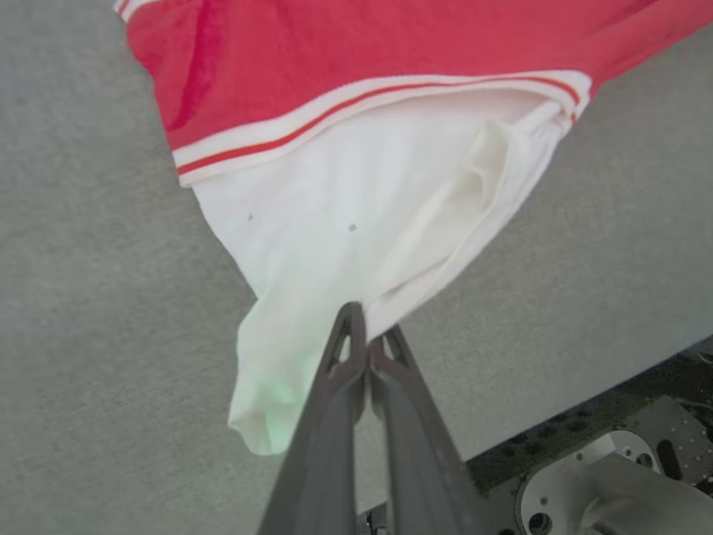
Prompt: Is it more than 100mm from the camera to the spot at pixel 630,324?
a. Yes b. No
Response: a

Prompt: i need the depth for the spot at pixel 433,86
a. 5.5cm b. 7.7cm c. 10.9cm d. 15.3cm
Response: d

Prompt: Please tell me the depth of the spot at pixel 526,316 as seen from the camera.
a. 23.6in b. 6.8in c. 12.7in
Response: b

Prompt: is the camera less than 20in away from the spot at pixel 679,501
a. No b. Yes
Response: b

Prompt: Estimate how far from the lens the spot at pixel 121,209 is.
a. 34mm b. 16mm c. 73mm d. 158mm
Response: d

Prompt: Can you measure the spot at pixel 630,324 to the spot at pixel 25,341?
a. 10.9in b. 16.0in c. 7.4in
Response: a

